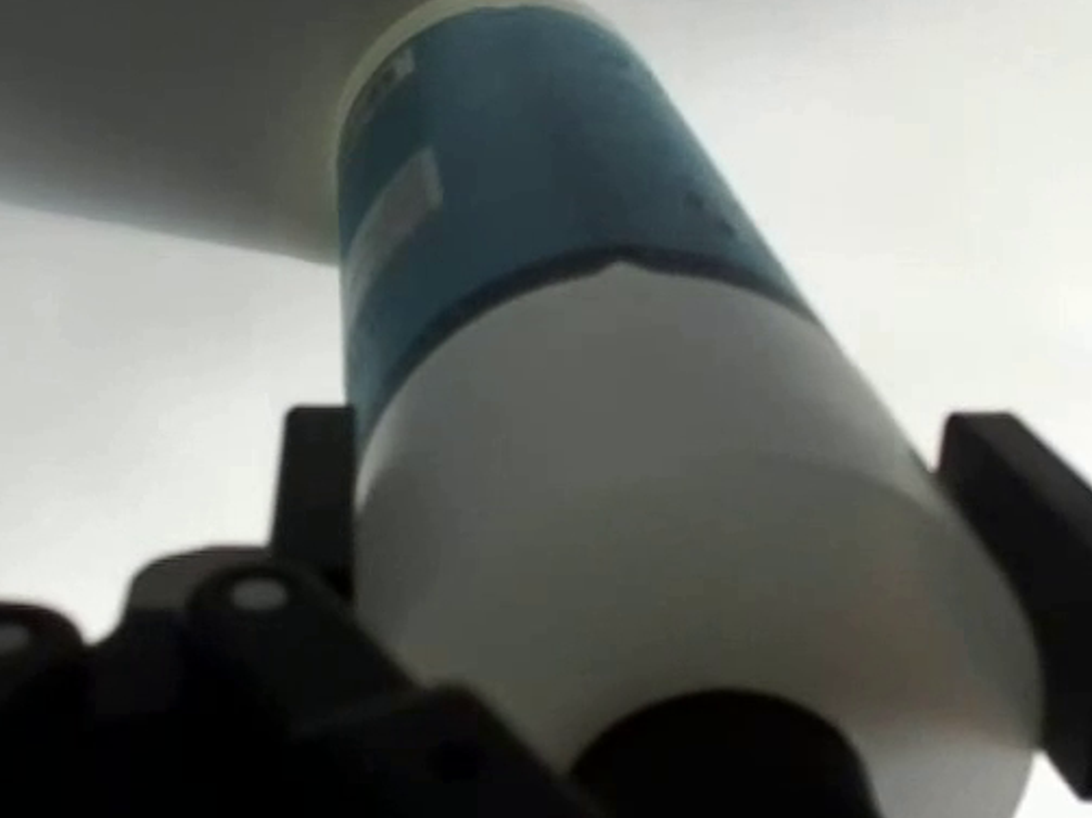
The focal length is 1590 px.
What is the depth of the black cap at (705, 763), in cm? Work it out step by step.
Real span ≈ 2.2 cm
Edges: (579, 758), (860, 771)
Apparent span = √((860 − 579)² + (771 − 758)²) = 281 px
Distance from the camera = focal length × real span / apparent span = 1590 × 2.2 / 281 = 12.4 cm
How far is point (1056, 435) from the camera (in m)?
0.328
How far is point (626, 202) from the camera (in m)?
0.178
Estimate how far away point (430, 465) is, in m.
0.145
